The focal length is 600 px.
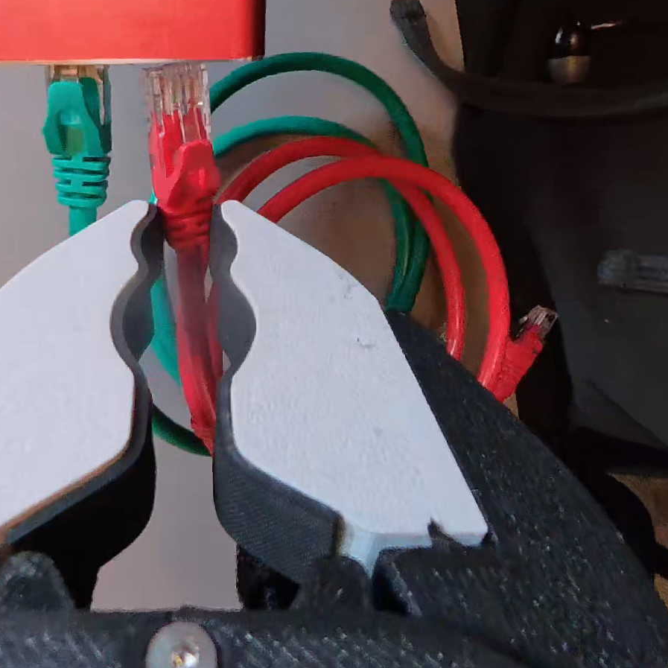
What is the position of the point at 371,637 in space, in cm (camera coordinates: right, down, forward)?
(0.2, 2.5, 5.8)

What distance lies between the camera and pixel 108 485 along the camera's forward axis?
0.067 m

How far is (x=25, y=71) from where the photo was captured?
0.165 metres

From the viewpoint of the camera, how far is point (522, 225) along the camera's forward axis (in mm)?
252

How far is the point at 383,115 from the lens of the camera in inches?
9.13

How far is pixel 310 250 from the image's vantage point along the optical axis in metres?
0.110

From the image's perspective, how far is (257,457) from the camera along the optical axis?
2.91 inches

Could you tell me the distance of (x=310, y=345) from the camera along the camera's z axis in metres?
0.091

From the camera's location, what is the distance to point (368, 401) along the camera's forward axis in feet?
0.278

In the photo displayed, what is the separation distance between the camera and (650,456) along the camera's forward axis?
329 mm
